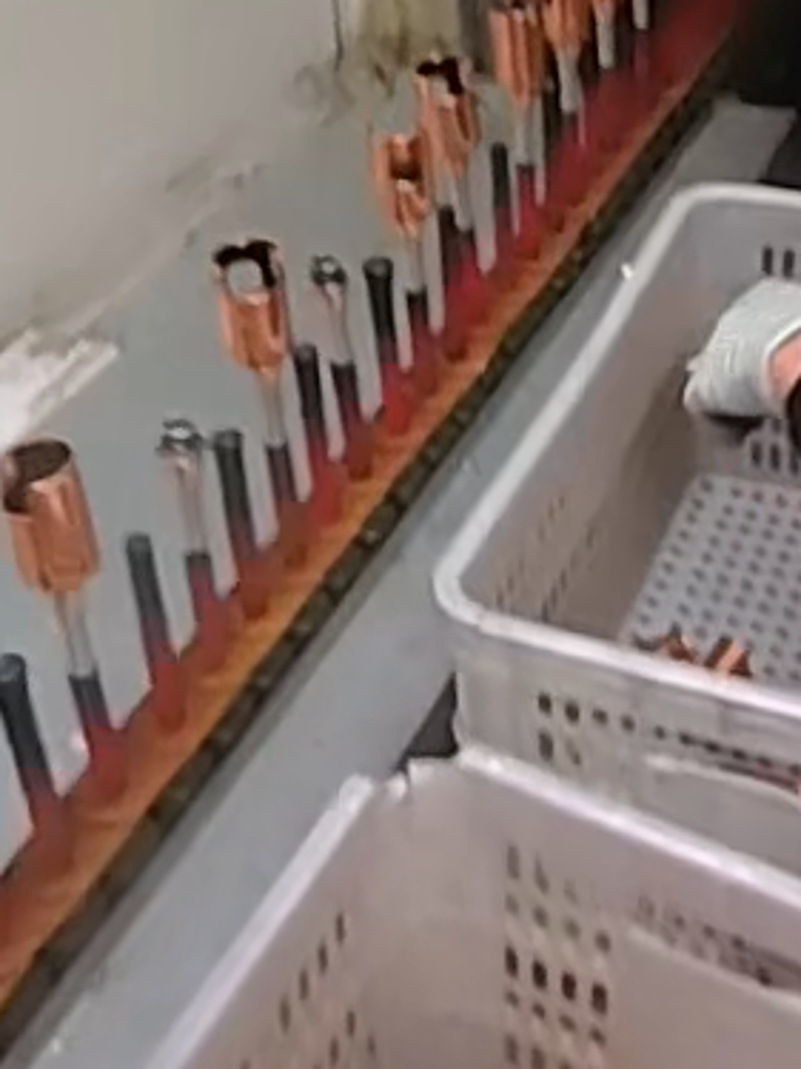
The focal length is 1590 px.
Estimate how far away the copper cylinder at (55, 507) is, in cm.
78.7
